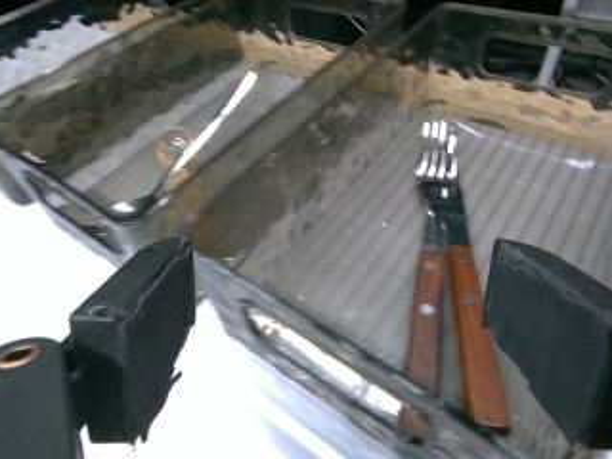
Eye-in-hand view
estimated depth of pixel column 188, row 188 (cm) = 19.2
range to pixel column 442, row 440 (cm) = 13.1
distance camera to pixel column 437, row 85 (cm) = 32.5
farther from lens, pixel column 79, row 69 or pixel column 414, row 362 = pixel column 79, row 69
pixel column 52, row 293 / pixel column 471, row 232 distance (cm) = 25.8
